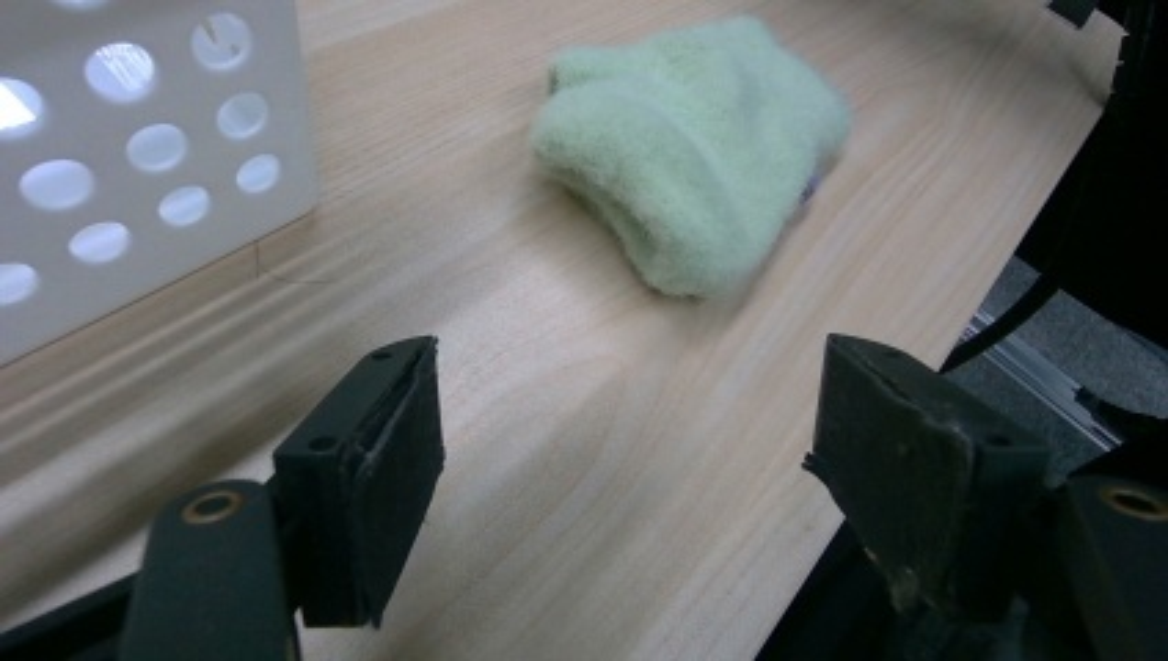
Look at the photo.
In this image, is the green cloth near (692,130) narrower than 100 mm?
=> Yes
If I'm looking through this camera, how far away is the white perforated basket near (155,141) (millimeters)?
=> About 98 mm
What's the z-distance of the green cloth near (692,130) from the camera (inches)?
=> About 6.2 in
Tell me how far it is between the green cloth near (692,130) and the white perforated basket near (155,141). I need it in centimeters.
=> About 11.9 cm
